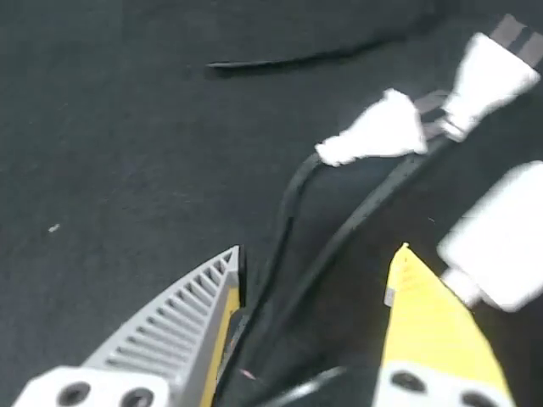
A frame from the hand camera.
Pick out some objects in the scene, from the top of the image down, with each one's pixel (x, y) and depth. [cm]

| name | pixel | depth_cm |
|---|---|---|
| black cable | [433, 13] | 17.2 |
| white power plug | [489, 76] | 15.6 |
| white power plug | [391, 126] | 15.4 |
| black cable | [412, 164] | 16.6 |
| black cable | [292, 197] | 17.1 |
| white power plug | [493, 255] | 14.8 |

